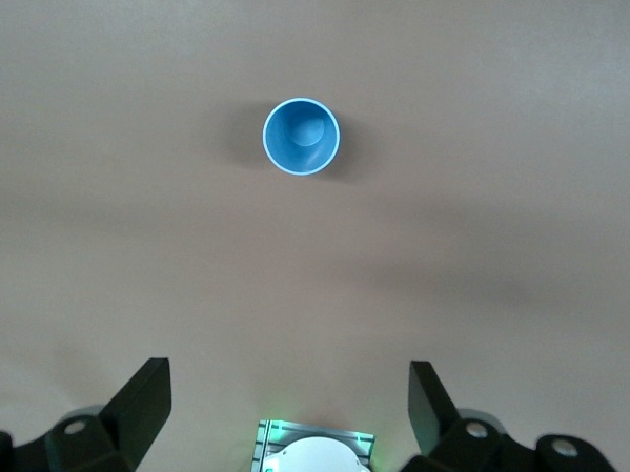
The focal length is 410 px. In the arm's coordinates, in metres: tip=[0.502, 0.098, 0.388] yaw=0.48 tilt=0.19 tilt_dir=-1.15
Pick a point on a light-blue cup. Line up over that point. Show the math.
Light-blue cup: pixel (302, 136)
Going straight down, the gripper lands at: (312, 178)
Gap right in the image ≈ -0.011 m
Gap up in the image ≈ 0.055 m
Image right, in the arm's axes = (cos(yaw), sin(yaw)) = (cos(0.48), sin(0.48)) = (0.887, 0.462)
Image up, in the arm's axes = (-sin(yaw), cos(yaw)) = (-0.462, 0.887)
Move = gap right × image right + gap up × image up = -0.011 × (0.887, 0.462) + 0.055 × (-0.462, 0.887) = (-0.035, 0.044) m
Target = tip + move = (0.502, 0.098) + (-0.035, 0.044) = (0.467, 0.142) m
Distance to move = √((-0.035)² + 0.044²) = 0.056 m
Already lined up (within 0.02 m)? 0.056 ≥ 0.02, so no
